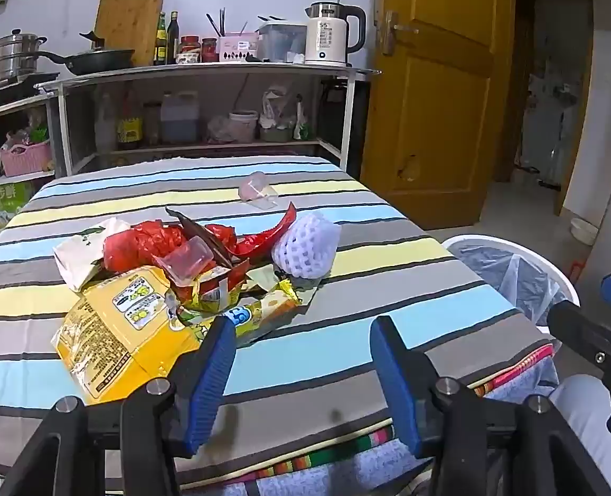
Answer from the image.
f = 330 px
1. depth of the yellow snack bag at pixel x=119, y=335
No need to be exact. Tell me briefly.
Estimated at 0.17 m.
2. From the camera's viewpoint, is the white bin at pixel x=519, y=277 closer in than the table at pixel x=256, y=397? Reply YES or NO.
NO.
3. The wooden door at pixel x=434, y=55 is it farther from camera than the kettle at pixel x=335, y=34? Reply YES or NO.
YES.
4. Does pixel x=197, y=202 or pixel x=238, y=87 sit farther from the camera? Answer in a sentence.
Pixel x=238, y=87 is deeper.
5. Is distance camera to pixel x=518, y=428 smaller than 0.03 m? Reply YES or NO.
NO.
